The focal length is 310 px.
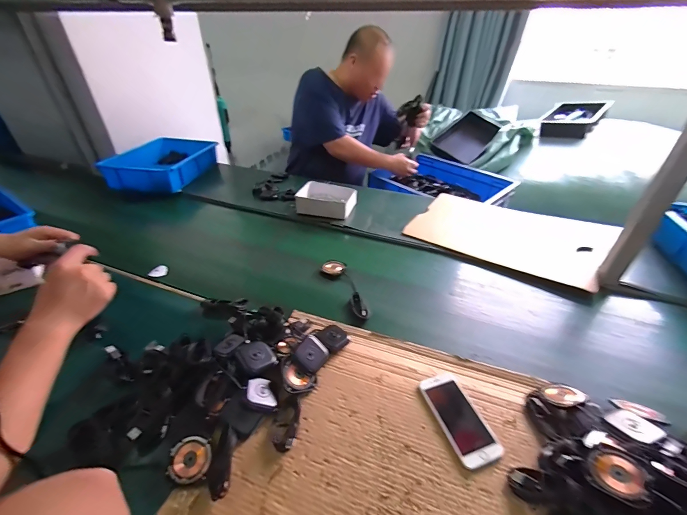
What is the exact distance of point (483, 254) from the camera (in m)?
0.857

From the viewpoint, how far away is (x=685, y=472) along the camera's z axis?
0.371 metres

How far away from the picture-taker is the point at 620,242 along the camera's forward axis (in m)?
0.703

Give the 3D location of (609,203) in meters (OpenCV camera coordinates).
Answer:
(1.232, -0.248, 1.429)

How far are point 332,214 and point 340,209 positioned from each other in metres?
0.031

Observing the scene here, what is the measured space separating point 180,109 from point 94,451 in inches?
51.99

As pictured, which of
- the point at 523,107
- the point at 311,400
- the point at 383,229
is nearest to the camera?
the point at 311,400

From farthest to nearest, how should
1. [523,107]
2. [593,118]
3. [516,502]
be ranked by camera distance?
[523,107], [593,118], [516,502]

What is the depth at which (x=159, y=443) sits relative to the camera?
0.446 m

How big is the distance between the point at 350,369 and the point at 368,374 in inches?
1.29

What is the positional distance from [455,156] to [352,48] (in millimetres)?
858

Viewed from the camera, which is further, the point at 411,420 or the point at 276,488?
the point at 411,420

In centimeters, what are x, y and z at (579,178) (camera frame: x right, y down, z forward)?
(118.9, -40.0, 155.1)

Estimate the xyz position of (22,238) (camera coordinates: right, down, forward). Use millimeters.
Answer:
(-672, -41, 645)

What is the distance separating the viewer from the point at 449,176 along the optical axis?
151.3 cm

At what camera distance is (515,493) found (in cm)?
39.8

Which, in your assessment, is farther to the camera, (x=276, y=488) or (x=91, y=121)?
(x=91, y=121)

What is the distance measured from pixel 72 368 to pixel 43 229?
12.50 inches

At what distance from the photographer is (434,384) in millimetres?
517

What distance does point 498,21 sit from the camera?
1.975m

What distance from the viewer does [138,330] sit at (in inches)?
24.15

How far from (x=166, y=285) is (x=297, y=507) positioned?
0.569 meters
